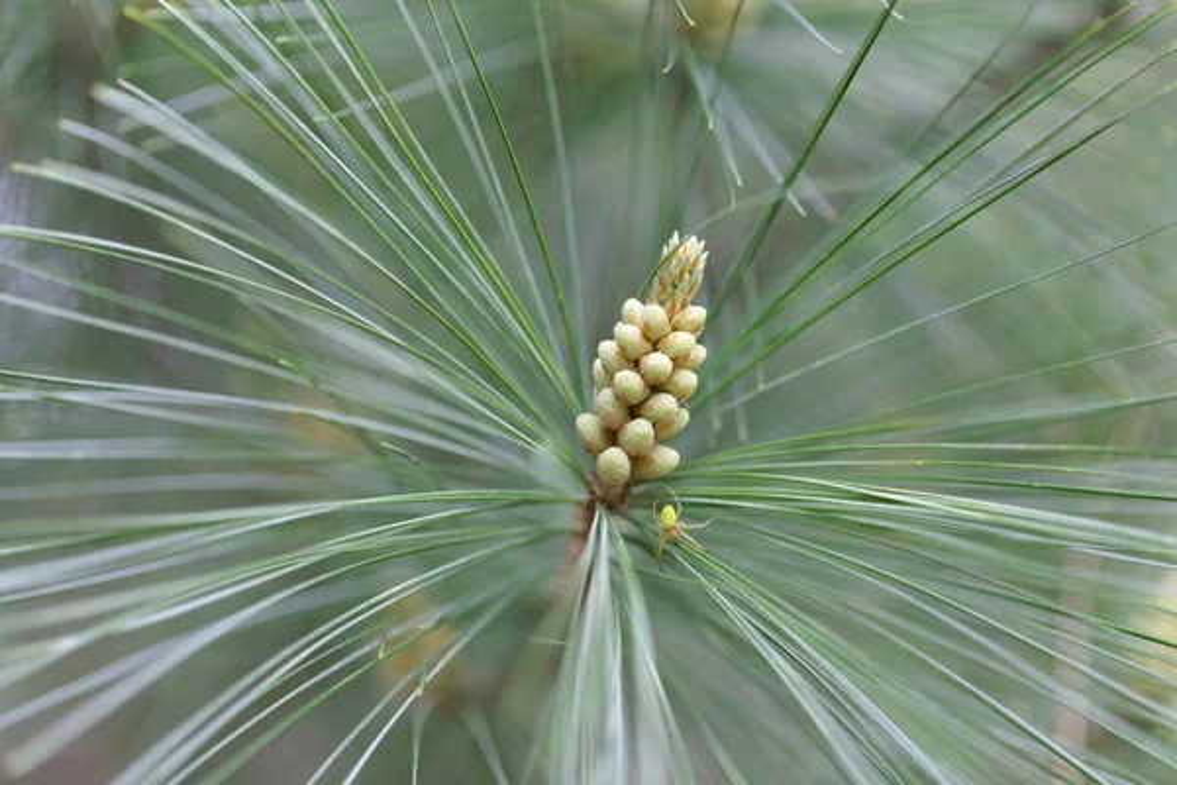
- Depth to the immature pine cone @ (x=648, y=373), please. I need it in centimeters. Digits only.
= 30.0
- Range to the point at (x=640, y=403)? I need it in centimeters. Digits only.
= 30.7
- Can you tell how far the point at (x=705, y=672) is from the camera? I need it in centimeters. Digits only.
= 38.0
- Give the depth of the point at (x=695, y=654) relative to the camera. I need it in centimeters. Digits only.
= 38.6
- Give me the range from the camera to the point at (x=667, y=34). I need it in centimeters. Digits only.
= 38.6
